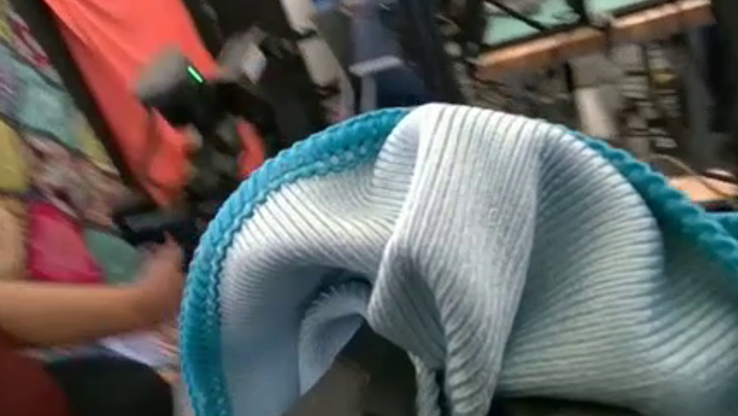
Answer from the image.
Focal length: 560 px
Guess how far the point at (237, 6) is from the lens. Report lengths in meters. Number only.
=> 2.853
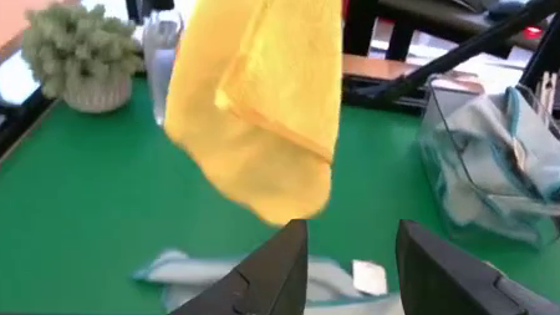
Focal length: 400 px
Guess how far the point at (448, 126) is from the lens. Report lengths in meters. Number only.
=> 0.494
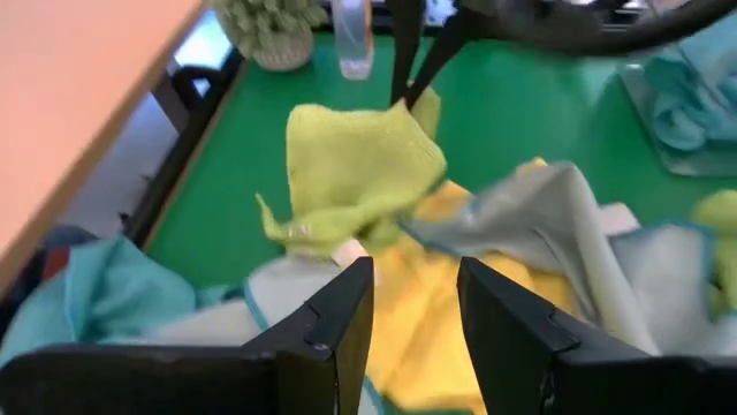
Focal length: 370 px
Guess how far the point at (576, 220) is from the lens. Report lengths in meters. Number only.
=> 0.296
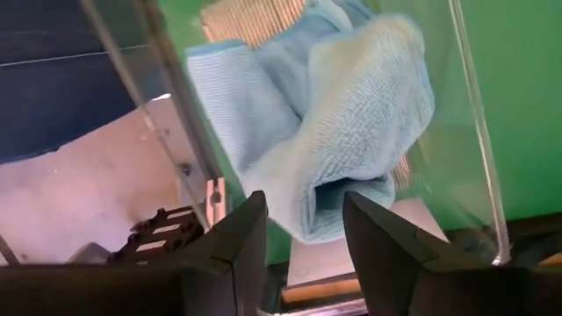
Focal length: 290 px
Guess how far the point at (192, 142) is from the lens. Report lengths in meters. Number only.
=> 0.272
